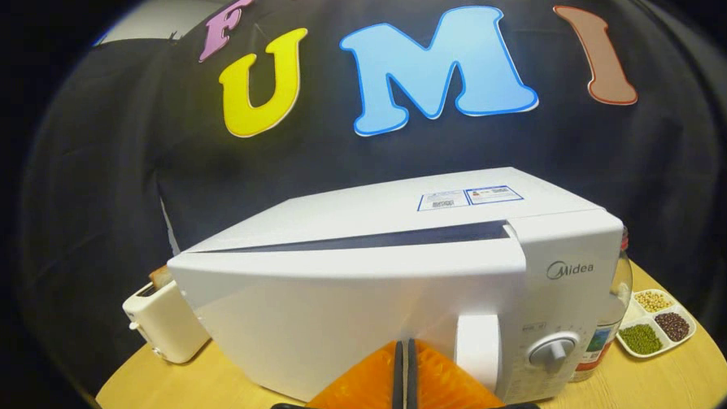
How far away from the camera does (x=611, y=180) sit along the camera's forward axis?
1.160 ft

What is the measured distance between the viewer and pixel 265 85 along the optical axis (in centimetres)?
58.2

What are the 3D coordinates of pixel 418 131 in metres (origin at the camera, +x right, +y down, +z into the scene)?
(0.099, -0.163, 0.485)

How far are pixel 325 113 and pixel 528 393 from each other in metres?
0.627

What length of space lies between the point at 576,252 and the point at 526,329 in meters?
0.068

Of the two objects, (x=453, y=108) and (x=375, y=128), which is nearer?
(x=453, y=108)

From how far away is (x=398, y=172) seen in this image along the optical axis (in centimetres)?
52.2

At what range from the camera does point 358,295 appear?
0.424ft

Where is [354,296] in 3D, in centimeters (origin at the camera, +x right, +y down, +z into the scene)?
(-0.6, 5.4, 13.0)

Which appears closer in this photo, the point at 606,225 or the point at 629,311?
the point at 606,225

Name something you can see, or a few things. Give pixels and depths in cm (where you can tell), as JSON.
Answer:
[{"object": "white microwave", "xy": [401, 293], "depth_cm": 12.1}, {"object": "round knob", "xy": [554, 351], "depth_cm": 11.6}, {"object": "glass jar", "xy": [608, 325]}, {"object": "white toaster", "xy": [161, 325]}]

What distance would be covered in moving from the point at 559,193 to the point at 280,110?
59.8cm

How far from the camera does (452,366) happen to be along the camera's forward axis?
93mm

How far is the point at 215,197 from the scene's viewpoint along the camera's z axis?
2.339 ft

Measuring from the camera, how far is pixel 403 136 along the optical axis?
0.499m

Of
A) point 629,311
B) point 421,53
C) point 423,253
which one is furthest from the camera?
point 421,53

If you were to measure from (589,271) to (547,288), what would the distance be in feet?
0.092

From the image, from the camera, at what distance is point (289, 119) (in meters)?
0.578
